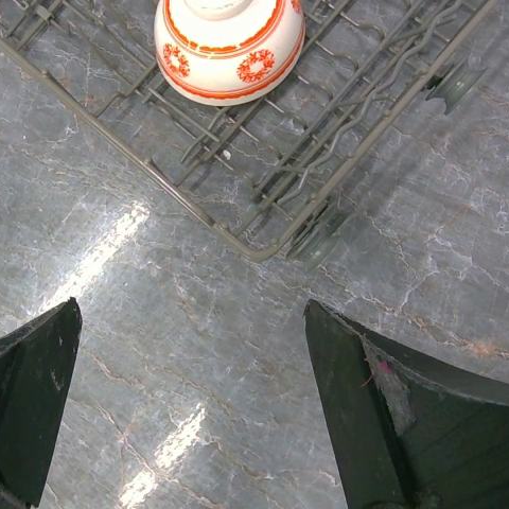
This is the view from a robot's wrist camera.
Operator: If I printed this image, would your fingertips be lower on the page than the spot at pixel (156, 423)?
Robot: no
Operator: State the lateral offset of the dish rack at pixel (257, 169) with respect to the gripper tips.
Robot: 4.9 cm right
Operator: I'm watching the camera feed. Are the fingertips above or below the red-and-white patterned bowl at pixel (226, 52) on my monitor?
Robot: below
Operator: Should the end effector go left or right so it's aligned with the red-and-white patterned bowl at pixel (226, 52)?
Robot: right
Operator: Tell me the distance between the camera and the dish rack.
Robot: 31.8 cm
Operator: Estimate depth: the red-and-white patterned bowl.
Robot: 27.2 cm
